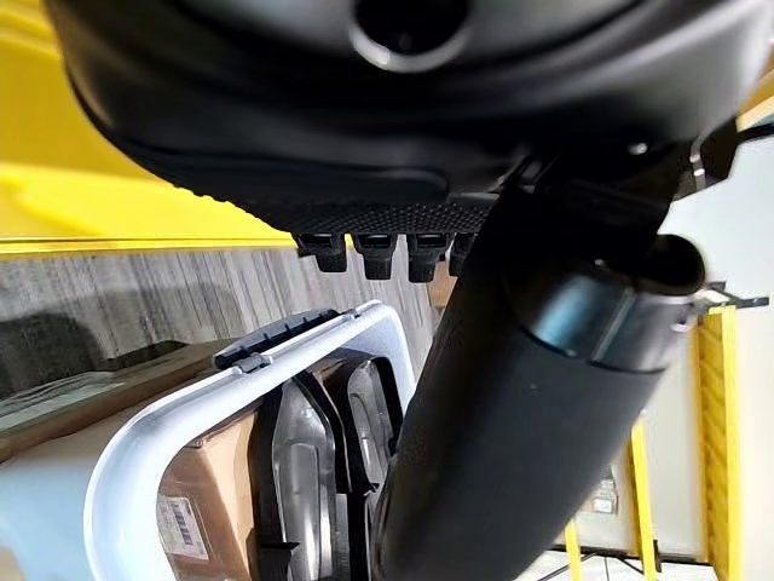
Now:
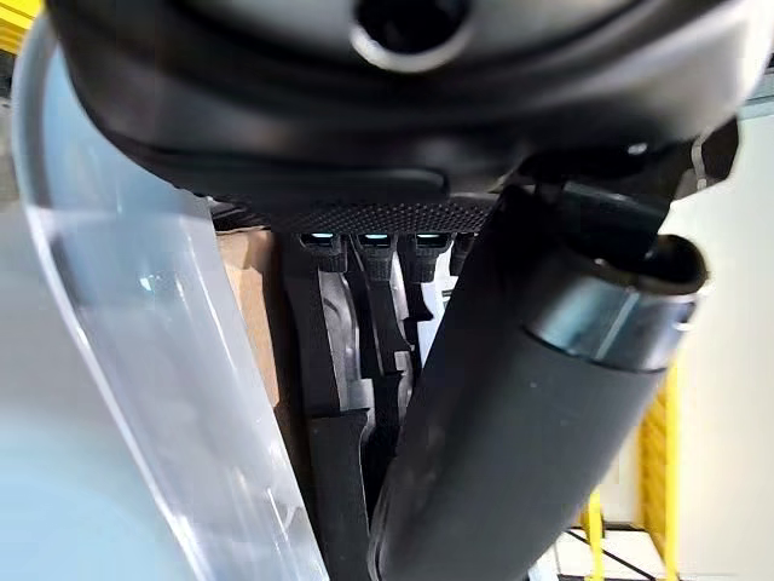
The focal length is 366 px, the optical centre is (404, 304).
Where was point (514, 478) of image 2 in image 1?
on the gripper
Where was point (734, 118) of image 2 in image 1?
on the gripper
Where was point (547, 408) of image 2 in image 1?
on the gripper
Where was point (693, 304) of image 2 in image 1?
on the gripper
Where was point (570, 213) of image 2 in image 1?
on the gripper
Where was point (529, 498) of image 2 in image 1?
on the gripper
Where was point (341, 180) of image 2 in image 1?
on the gripper
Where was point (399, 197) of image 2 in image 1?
on the gripper
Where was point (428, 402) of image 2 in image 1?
on the gripper
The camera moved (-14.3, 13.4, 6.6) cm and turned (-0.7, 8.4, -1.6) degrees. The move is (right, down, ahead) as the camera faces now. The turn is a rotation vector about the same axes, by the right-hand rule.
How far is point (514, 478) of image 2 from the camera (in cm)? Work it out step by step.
Same point in image 1: it moves with the camera, so can't triangulate
Estimated depth: about 6.6 cm
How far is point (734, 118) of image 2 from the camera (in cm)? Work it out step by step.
Same point in image 1: it moves with the camera, so can't triangulate
Estimated depth: about 5.2 cm
